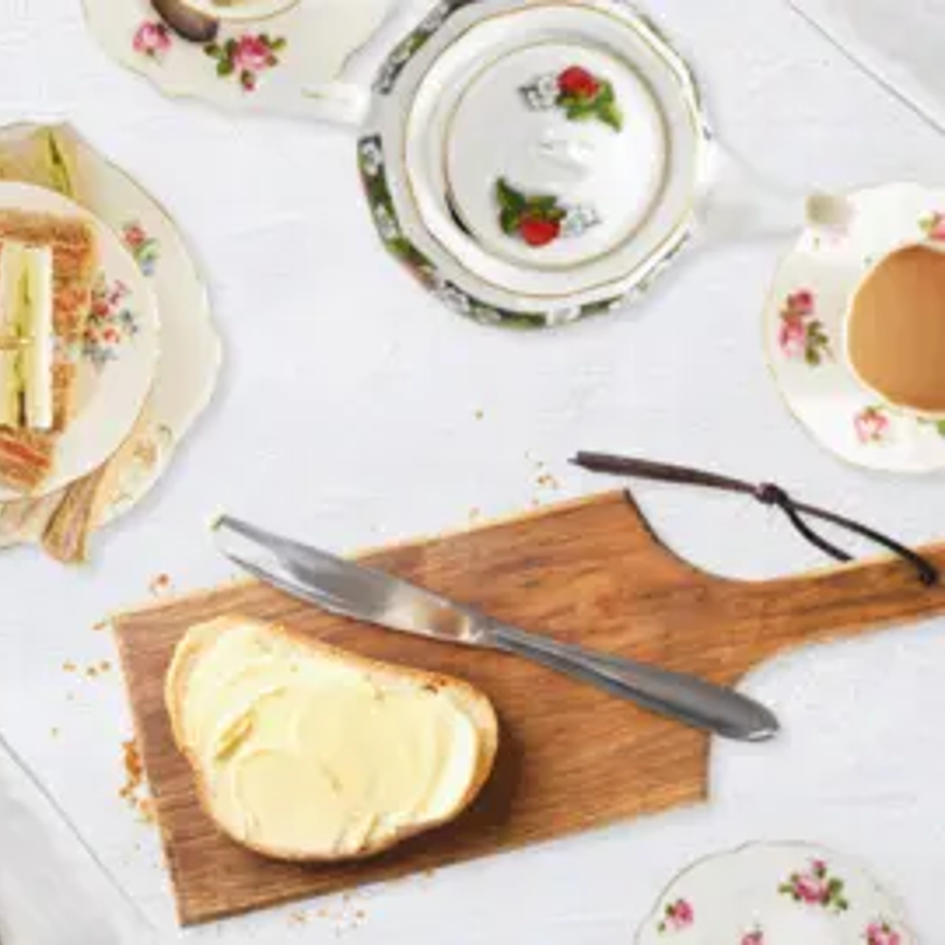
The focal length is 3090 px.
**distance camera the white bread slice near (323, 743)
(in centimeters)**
122.0 cm

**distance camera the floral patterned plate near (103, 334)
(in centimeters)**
124.0 cm

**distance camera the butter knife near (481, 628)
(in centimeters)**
123.4 cm

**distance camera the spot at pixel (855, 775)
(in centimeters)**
123.6 cm

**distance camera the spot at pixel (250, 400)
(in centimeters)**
124.4 cm

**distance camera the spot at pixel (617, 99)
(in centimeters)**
122.4 cm

